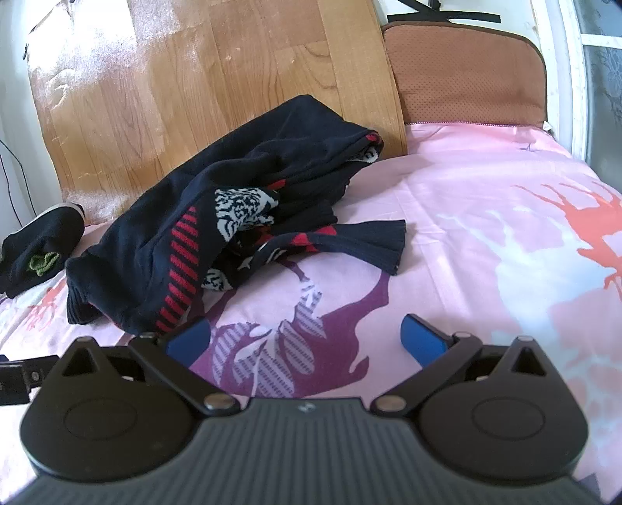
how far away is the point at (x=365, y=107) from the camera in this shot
about 16.7 inches
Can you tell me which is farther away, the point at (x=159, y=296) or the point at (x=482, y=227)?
the point at (x=482, y=227)
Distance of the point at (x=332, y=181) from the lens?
about 11.6 inches
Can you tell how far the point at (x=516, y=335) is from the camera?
about 4.9 inches
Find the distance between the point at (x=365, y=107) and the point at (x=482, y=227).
about 12.0 inches
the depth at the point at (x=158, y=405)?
about 2.0 inches
